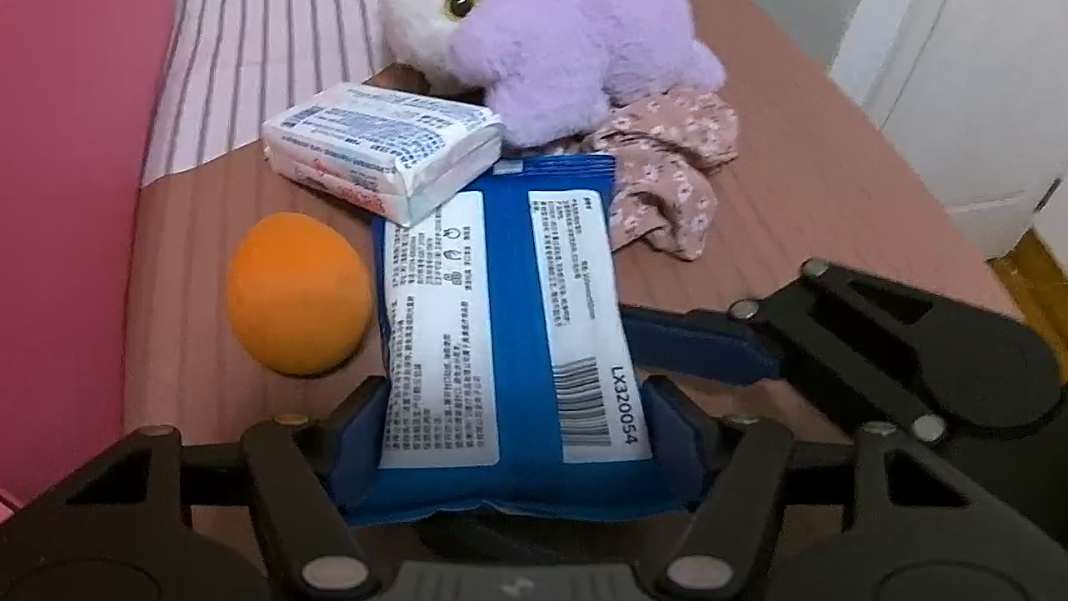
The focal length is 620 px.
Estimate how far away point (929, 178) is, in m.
0.830
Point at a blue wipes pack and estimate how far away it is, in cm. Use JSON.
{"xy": [506, 334], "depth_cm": 15.5}
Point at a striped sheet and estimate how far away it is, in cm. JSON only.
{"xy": [257, 34], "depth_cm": 27.3}
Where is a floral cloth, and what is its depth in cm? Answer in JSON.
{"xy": [664, 167], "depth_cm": 20.3}
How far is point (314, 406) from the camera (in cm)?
15.8
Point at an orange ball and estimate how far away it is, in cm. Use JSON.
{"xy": [300, 298], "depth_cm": 14.5}
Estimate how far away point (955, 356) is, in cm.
12.2
